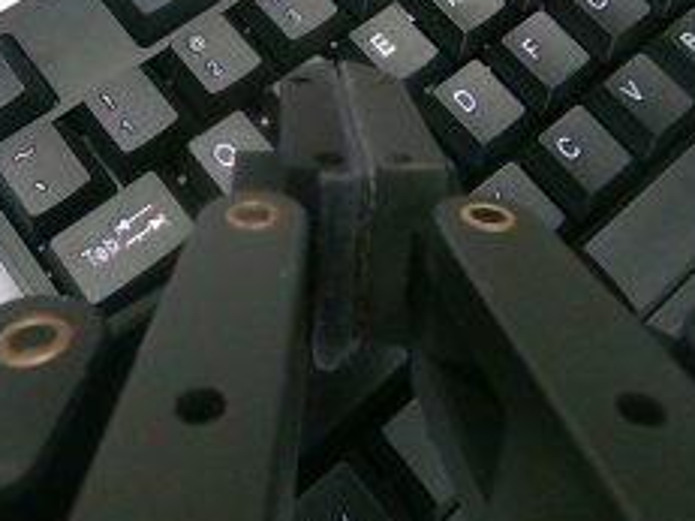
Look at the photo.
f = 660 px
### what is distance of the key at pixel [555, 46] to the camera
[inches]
5.0 inches

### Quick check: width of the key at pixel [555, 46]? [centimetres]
1.6 centimetres

